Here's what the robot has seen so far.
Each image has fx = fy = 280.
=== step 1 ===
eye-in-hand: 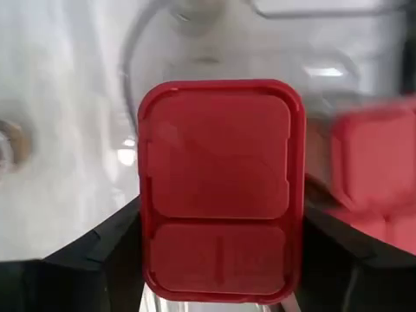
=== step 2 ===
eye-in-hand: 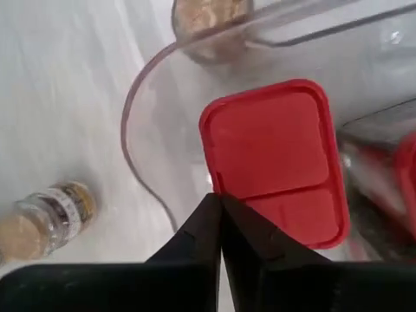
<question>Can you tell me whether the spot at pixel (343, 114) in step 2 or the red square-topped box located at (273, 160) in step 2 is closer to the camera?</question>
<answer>Going with the red square-topped box located at (273, 160) in step 2.</answer>
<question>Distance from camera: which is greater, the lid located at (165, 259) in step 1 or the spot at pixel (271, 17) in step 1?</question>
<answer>That would be the spot at pixel (271, 17) in step 1.</answer>
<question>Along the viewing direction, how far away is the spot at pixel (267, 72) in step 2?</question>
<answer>Somewhere near 185 mm.</answer>
